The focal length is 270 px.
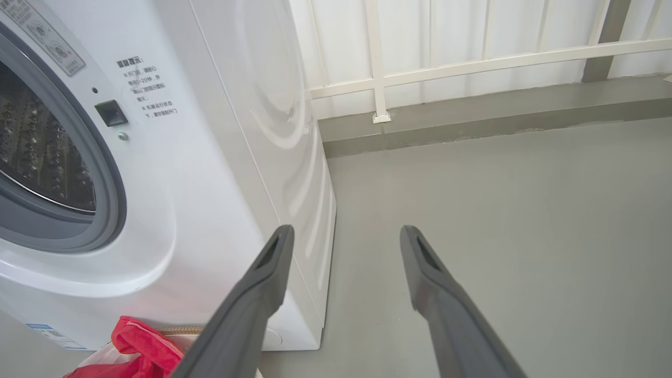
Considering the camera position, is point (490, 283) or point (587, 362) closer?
point (587, 362)

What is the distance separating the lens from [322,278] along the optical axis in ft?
1.793

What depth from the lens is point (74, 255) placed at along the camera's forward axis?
384mm

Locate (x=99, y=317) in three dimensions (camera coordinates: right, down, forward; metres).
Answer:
(-0.406, 0.221, 0.447)

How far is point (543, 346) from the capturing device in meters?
0.416

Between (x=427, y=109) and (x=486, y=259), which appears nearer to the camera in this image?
(x=486, y=259)

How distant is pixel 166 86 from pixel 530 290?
63.7 cm

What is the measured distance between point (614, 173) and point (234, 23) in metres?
0.952

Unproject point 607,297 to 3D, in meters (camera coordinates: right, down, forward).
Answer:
(0.480, 0.193, 0.447)

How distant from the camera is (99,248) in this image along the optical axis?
0.374 metres

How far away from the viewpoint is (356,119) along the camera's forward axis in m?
1.158

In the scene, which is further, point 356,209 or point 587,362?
point 356,209

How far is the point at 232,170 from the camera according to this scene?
0.863 ft

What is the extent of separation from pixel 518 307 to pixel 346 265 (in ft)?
1.140

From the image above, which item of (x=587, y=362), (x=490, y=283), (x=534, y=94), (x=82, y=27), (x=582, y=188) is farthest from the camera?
(x=534, y=94)

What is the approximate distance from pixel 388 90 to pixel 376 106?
137mm

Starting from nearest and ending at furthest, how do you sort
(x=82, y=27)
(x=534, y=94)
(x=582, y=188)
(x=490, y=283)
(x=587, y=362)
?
(x=82, y=27), (x=587, y=362), (x=490, y=283), (x=582, y=188), (x=534, y=94)

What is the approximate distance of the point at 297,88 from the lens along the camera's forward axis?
1.698 feet

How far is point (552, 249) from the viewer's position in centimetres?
55.0

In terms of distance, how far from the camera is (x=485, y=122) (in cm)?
95.6

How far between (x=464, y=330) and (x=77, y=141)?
365mm

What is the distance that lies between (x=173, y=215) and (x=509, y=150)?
96.5cm

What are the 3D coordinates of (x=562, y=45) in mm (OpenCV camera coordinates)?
(861, -545, 968)
